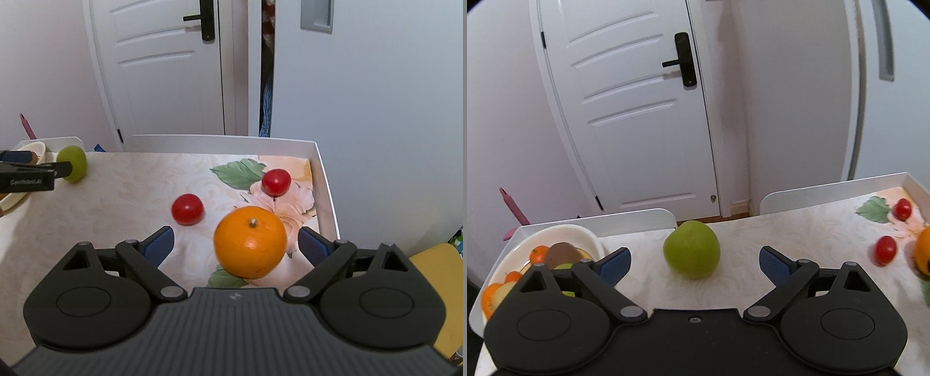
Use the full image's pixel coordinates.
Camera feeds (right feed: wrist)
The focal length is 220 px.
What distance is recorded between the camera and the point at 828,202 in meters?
0.244

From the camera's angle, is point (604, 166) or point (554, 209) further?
point (604, 166)

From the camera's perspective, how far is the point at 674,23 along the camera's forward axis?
692 millimetres

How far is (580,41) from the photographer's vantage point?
0.702 m

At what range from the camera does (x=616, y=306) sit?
6.2 centimetres

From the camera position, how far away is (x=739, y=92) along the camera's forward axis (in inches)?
34.36

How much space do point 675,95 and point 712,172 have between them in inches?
17.14

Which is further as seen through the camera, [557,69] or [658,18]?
[557,69]

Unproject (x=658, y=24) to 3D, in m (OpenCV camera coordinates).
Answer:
(-0.160, -0.758, 0.691)

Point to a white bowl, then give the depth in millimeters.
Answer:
[562,231], 239 millimeters

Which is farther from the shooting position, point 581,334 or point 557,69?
point 557,69

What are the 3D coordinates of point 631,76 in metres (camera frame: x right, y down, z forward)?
(-0.286, -0.558, 0.829)

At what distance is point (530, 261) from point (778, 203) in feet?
1.023

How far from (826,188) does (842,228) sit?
5.7 cm

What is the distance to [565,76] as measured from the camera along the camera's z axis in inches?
31.31

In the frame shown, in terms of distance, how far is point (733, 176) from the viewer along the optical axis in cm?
112.0

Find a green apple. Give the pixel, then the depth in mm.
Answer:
(691, 249), 182 mm

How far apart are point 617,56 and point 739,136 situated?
69.6cm

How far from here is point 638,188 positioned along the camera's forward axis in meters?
1.157
